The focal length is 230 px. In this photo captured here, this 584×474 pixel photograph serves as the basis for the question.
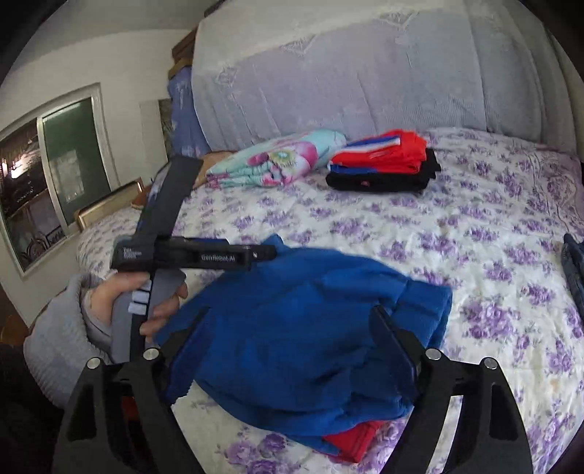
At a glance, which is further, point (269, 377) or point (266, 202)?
point (266, 202)

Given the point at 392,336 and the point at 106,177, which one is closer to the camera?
the point at 392,336

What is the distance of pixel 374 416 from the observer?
10.1 centimetres

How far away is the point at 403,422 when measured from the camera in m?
0.110

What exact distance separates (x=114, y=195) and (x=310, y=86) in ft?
5.221

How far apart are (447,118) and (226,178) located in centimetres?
84.0

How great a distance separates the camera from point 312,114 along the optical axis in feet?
2.846

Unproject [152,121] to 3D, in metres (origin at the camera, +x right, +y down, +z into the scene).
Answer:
(-1.206, -1.093, 1.415)

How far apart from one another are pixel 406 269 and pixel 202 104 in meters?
1.406

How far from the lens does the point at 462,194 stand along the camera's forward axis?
1.408 feet

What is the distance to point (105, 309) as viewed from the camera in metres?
0.132

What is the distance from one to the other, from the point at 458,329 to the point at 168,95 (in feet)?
7.512

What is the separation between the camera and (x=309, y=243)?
0.365m

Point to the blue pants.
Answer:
(299, 335)

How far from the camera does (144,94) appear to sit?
1.248m

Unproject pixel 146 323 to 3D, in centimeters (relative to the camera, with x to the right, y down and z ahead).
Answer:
(-13.3, 6.8, 16.3)

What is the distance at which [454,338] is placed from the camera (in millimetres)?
159

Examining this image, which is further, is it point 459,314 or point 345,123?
point 345,123
